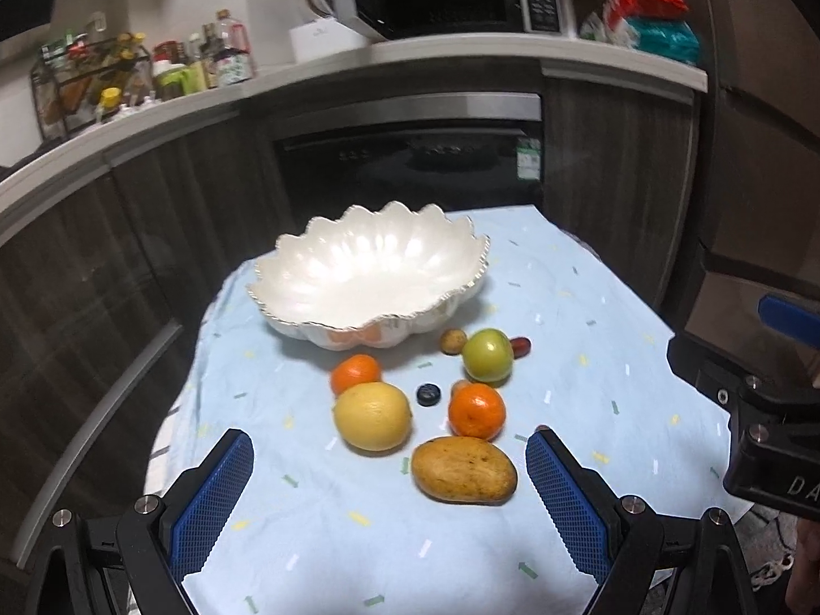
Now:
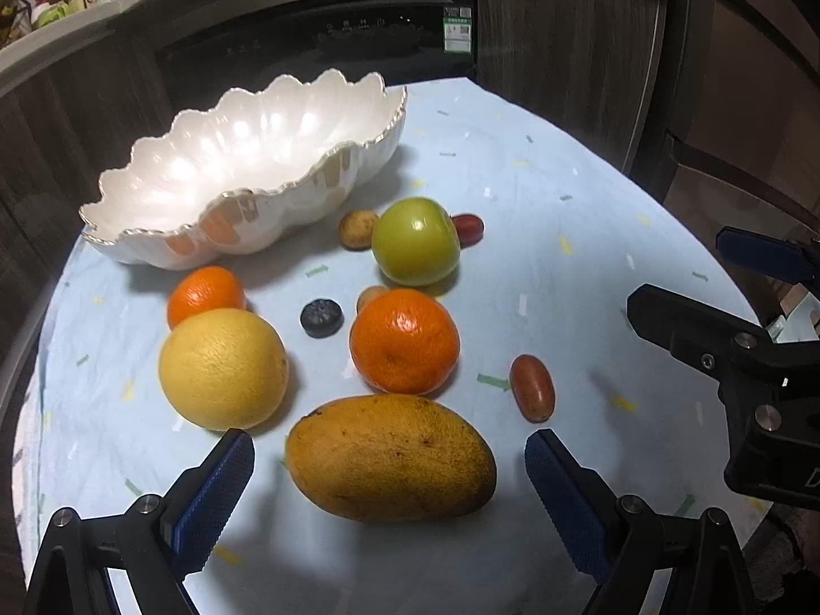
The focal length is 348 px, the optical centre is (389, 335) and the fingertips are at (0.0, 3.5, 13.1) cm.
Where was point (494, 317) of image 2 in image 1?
[529, 403]
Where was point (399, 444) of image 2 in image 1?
[471, 458]
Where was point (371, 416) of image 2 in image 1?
[459, 444]
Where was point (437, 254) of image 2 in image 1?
[499, 365]
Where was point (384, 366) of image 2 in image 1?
[465, 423]
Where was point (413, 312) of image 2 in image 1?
[484, 395]
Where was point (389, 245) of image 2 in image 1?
[473, 357]
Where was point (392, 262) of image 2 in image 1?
[473, 367]
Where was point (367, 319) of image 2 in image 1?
[459, 398]
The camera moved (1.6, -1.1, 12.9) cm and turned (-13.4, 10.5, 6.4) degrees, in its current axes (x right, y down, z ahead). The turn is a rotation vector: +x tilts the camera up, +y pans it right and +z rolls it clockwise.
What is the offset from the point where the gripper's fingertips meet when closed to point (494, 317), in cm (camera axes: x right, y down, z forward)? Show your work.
In image 1: (529, 403)
Lens distortion: too large to triangulate
Estimated depth ≈ 17.4 cm
Right of the camera ≈ 5.4 cm
Down from the camera ≈ -0.9 cm
From the fingertips = (right, down, depth) − fingertips = (5.4, -0.9, 17.4) − (0.0, 3.5, 13.1) = (5.4, -4.4, 4.3) cm
Would the fingertips close on that exact spot? no
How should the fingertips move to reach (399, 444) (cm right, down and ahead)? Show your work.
In image 1: (471, 458)
Lens distortion: too large to triangulate
Estimated depth ≈ 11.0 cm
Right of the camera ≈ 0.3 cm
Down from the camera ≈ 3.6 cm
From the fingertips = (right, down, depth) − fingertips = (0.3, 3.6, 11.0) − (0.0, 3.5, 13.1) = (0.3, 0.1, -2.1) cm
Would the fingertips close on that exact spot? yes
